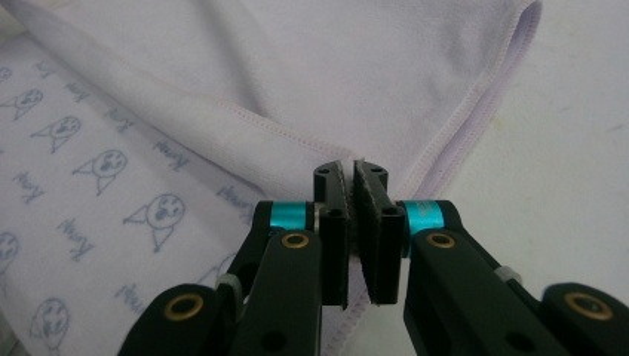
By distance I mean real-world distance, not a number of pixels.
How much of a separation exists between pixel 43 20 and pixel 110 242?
203mm

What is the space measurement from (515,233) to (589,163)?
0.180ft

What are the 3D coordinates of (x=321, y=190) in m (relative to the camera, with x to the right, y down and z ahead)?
(0.002, 0.004, 0.100)

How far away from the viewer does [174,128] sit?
166 millimetres

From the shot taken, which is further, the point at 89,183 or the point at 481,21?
the point at 481,21

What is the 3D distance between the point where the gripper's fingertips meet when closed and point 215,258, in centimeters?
5.5

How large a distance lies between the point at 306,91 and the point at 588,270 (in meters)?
0.154

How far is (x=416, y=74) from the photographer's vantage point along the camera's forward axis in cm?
18.8

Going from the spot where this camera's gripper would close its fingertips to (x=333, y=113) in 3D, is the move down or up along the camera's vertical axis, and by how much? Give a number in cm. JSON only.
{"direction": "up", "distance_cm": 4.4}

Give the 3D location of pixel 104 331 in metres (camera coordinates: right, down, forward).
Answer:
(-0.083, 0.061, 0.127)

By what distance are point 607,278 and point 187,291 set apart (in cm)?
14.6

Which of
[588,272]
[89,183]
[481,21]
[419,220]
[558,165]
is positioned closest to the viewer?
[419,220]

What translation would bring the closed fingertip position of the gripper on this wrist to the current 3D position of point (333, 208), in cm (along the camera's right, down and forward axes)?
(-0.4, -0.1, -3.0)

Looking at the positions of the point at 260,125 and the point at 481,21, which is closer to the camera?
the point at 260,125

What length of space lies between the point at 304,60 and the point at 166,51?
10.9 centimetres

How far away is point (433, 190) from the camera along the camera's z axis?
0.139m

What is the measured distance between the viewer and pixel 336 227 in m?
0.079

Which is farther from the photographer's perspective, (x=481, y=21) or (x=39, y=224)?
(x=481, y=21)

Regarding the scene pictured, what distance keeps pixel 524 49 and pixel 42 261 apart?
283 millimetres

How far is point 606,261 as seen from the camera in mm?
122

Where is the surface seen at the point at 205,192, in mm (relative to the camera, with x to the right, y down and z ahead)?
(-52, 6, 156)

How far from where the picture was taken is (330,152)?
13.1 centimetres

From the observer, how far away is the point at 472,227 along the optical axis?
5.33 inches

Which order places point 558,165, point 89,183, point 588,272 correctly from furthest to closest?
point 89,183 → point 558,165 → point 588,272

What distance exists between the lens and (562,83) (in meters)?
0.177

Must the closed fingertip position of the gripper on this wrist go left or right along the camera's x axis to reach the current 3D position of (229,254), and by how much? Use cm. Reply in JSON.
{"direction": "left", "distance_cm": 4.2}

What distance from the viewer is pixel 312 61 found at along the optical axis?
0.206 m
